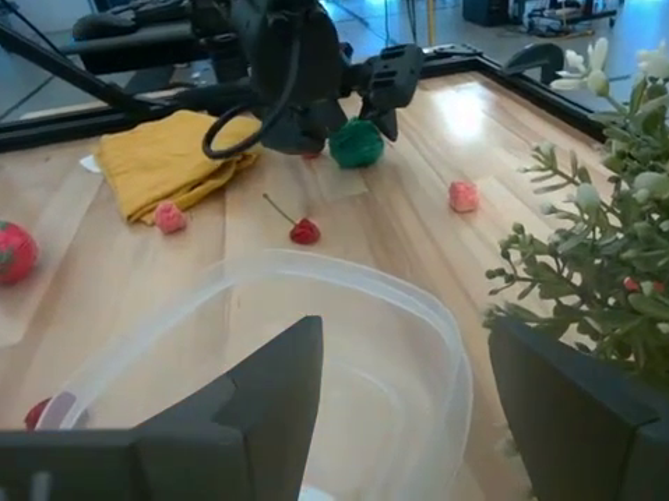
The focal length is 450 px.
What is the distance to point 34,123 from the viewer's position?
0.672 m

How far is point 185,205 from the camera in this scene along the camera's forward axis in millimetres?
446

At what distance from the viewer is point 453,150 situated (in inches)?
18.97

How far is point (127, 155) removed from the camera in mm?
542

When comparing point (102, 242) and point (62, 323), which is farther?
point (102, 242)

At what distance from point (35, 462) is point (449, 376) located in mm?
237

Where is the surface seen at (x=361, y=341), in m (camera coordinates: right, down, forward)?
(0.017, 0.056, 0.281)

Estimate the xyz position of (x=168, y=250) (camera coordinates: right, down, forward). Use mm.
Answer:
(-139, 0, 396)

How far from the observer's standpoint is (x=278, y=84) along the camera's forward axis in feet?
0.964

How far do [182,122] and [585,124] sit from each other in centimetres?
47.8

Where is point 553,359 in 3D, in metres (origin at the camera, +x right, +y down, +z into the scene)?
(0.039, 0.020, 0.078)

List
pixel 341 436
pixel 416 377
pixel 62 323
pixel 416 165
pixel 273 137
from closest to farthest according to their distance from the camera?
pixel 341 436
pixel 416 377
pixel 62 323
pixel 273 137
pixel 416 165

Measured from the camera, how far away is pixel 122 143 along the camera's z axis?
56.9 cm

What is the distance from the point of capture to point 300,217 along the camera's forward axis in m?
0.412

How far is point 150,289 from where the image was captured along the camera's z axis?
356 mm

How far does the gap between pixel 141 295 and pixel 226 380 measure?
1.000ft

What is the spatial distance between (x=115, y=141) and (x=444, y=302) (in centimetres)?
46.7

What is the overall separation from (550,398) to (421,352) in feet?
0.636

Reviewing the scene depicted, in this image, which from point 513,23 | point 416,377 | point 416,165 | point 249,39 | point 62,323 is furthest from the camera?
point 513,23

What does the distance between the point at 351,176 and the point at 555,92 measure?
290mm

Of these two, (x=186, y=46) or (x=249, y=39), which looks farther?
(x=186, y=46)

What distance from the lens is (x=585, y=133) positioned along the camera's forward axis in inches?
18.63

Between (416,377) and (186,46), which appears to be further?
(186,46)
